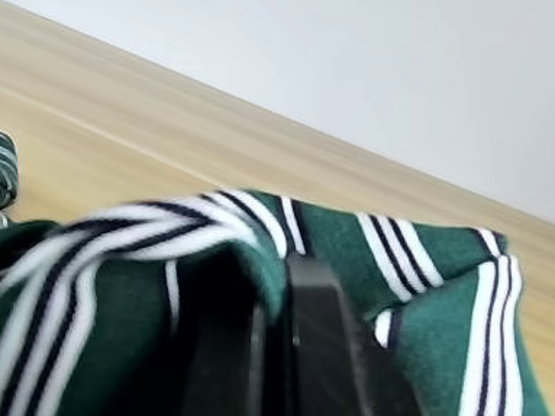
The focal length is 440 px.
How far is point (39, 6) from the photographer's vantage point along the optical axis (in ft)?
2.045

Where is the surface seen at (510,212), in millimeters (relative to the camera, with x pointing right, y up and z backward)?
(302, -7, -614)

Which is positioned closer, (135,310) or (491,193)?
(135,310)

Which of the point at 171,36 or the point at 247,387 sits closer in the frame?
the point at 247,387

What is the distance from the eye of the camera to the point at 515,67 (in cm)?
58.4

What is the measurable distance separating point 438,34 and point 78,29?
492 mm

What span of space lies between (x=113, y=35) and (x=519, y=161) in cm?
58.4

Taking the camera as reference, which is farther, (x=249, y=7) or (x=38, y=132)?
(x=249, y=7)

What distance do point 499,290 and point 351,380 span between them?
0.212 ft

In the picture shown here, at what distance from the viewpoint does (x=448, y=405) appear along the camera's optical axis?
0.091 metres

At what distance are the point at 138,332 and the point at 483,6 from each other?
0.624 metres

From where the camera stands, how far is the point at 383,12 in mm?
584

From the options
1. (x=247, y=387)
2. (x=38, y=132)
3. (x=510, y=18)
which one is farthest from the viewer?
(x=510, y=18)

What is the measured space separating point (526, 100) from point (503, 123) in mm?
35

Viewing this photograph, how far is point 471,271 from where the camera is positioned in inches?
4.49

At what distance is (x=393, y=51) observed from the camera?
597mm

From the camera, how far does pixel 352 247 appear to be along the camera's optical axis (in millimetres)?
105

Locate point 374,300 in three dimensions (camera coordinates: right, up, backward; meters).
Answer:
(0.022, -0.022, -0.104)

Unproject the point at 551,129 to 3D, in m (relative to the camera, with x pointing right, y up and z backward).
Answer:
(0.341, 0.097, -0.601)

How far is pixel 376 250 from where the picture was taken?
10.7 centimetres

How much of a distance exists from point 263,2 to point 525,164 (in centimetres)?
40.4

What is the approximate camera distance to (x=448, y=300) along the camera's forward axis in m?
0.107

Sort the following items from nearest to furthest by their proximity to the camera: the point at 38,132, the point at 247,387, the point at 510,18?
the point at 247,387, the point at 38,132, the point at 510,18
